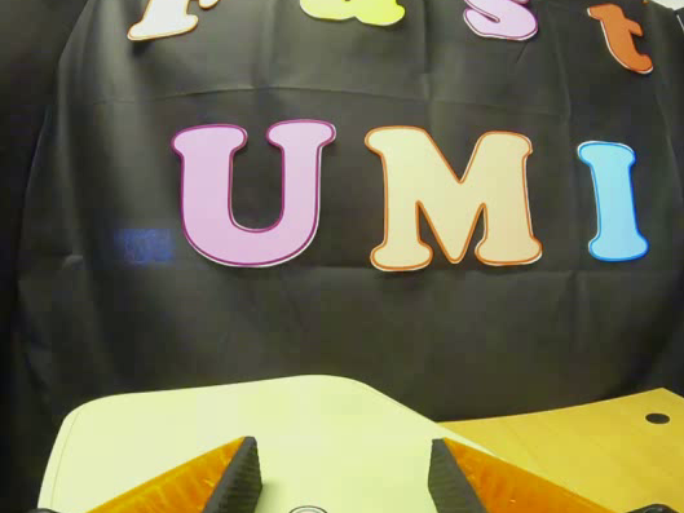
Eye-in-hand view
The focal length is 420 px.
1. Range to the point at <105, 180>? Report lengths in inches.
It's 28.0 inches away.
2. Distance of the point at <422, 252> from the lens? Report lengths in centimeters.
The depth is 71.7 centimeters.
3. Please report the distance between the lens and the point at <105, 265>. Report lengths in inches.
Roughly 28.3 inches.
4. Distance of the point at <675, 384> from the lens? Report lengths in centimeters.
Depth: 67.5 centimeters.
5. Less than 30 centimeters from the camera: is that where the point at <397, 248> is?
No
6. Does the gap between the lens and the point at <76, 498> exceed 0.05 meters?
Yes
